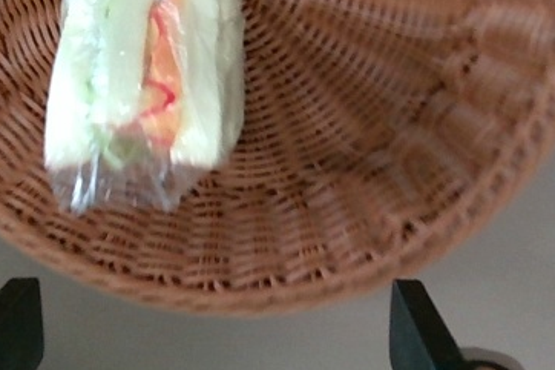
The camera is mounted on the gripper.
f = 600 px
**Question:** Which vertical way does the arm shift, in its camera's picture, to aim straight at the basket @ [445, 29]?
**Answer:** up

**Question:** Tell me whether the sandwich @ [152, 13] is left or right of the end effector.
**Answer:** left

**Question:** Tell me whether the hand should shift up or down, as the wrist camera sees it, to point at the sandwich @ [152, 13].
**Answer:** up

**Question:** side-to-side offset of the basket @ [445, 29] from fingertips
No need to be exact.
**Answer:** right: 9 cm

